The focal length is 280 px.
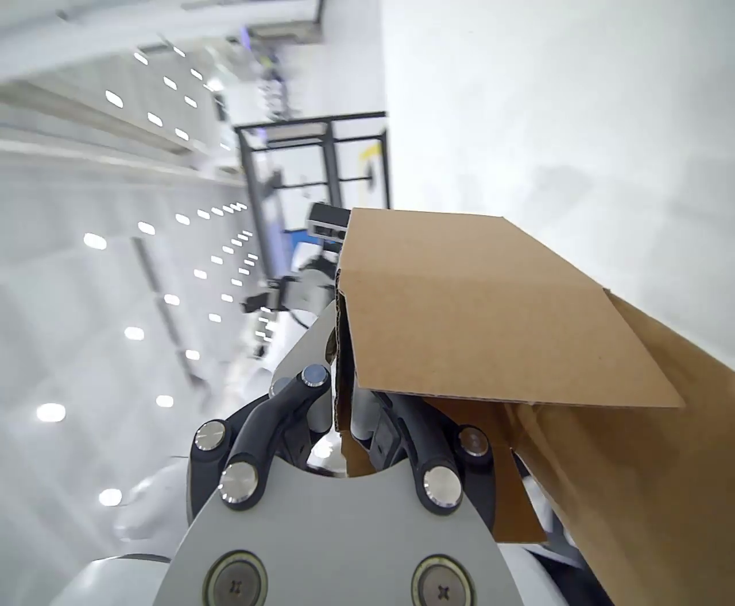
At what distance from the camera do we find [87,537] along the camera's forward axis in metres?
2.812

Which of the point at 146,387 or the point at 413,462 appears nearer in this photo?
the point at 413,462

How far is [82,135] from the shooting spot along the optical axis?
3.328m

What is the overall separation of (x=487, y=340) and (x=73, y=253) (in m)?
4.848

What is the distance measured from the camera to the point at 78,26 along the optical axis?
2.224 m

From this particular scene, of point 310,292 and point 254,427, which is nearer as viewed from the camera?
point 254,427

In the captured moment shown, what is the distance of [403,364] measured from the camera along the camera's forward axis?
0.071 m

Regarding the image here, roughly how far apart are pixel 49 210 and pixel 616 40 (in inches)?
192.72

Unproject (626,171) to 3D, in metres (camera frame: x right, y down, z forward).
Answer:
(0.187, -0.084, 0.170)

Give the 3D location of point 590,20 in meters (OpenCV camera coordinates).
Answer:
(0.167, -0.192, 0.163)

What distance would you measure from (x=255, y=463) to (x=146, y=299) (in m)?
5.323

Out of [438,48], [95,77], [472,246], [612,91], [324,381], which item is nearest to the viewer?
[324,381]

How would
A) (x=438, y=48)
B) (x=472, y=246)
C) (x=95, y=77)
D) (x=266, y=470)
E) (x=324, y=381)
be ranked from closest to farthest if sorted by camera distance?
(x=266, y=470), (x=324, y=381), (x=472, y=246), (x=438, y=48), (x=95, y=77)

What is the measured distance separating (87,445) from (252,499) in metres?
4.683

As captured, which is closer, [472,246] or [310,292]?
[472,246]

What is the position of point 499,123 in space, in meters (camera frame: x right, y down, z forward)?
(0.154, -0.181, 0.277)

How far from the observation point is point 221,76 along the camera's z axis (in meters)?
4.128

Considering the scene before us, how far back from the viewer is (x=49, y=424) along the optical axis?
2.757m

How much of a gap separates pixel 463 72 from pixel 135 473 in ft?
17.194

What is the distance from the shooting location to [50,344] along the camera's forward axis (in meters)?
2.932

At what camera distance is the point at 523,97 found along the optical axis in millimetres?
239

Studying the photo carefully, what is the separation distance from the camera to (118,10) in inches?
89.85

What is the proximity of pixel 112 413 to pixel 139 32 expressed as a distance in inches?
175.06
